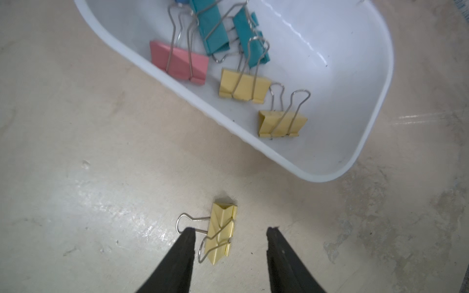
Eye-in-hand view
[INFO] left-right and up-down from the gripper axis to the yellow binder clip at (282, 123) (centimeters; count right and up as positive): [5.4, 2.6]
[INFO] the yellow binder clip at (282, 123) forward separation from the jaw tips along the approach axis (centimeters): 11.1
[INFO] the pink clip at (178, 70) forward distance from tips along the approach axis (centimeters): 11.1
[INFO] fingertip plane to the blue clip at (217, 42) (centimeters): 13.4
[INFO] wrist frame vert delta from the gripper's centerline to the pink clip at (178, 70) (centimeters; count up as positive): 7.7
[INFO] wrist-cam end effector alignment to the blue clip at (217, 42) (centimeters; positive means right and up): [-1.7, 10.0]
[INFO] side offset from the fingertips to the pink clip at (178, 70) (centimeters; use signs: + is right): -5.4
